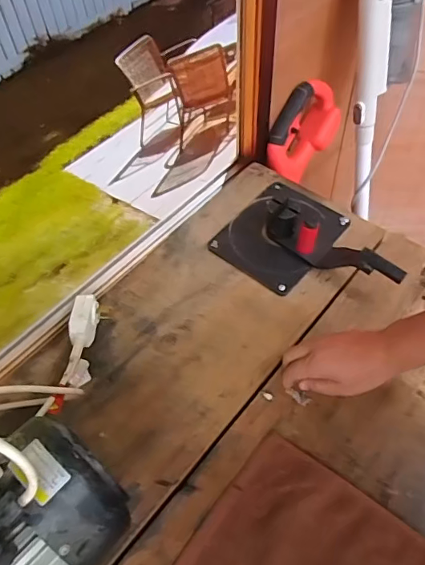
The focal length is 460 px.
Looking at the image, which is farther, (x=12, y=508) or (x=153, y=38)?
(x=153, y=38)

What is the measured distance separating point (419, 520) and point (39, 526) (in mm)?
403

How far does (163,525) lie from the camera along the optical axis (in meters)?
0.527

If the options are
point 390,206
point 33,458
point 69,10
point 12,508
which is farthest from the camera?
point 390,206

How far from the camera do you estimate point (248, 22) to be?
27.20 inches

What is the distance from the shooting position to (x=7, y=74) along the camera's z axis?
0.434 metres

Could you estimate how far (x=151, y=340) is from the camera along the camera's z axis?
670 millimetres

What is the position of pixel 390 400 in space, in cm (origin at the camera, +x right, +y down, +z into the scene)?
(22.7, 15.1, 59.9)

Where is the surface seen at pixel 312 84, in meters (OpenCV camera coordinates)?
(0.185, -0.367, 0.862)

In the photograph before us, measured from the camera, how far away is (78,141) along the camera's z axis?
542mm

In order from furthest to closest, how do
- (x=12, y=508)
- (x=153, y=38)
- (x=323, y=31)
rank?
(x=323, y=31), (x=153, y=38), (x=12, y=508)

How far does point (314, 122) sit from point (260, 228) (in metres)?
0.287

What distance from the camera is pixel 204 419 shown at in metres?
0.598

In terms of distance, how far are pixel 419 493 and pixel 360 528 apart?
8.2 cm

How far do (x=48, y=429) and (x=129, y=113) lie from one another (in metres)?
0.388

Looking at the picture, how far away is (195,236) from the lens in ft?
2.587

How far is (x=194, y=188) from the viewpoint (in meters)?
0.780

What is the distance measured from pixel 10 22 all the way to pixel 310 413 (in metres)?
0.540

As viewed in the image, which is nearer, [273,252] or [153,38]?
[153,38]

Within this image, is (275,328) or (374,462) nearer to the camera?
(374,462)

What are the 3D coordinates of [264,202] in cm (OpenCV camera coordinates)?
(9.0, -14.0, 80.6)

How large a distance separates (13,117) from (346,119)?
0.823 m

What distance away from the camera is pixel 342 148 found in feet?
3.743
